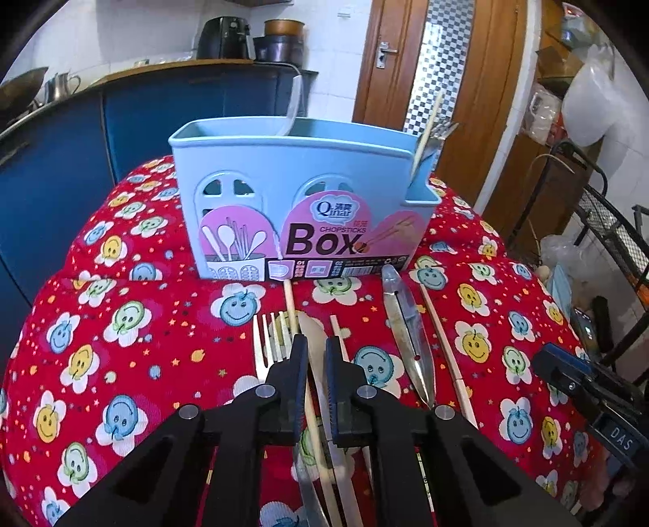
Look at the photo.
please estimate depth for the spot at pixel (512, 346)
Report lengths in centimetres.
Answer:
16 cm
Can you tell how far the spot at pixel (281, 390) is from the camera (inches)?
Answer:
3 in
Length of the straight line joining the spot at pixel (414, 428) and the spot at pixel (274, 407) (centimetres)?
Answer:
5 cm
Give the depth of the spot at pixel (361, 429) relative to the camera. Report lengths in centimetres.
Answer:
7 cm
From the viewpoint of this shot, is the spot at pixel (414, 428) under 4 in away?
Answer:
yes
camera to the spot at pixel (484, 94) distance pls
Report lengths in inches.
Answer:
34 in
